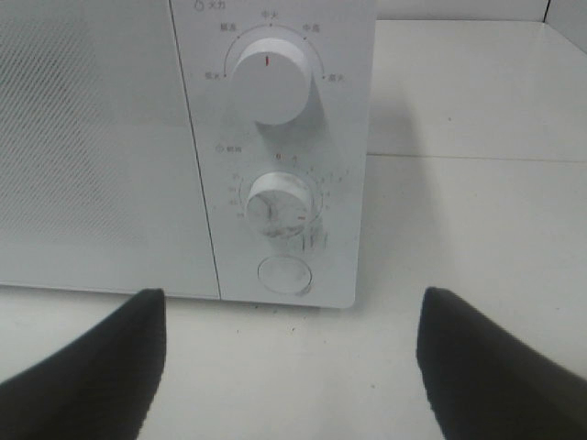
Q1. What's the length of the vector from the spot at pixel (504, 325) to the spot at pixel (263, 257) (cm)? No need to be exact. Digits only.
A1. 18

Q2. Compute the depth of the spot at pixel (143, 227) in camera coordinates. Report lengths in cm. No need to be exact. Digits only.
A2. 29

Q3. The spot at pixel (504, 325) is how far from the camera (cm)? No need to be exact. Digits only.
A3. 32

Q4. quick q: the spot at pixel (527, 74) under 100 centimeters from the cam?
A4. Yes

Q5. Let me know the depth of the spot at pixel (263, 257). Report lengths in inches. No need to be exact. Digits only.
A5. 12

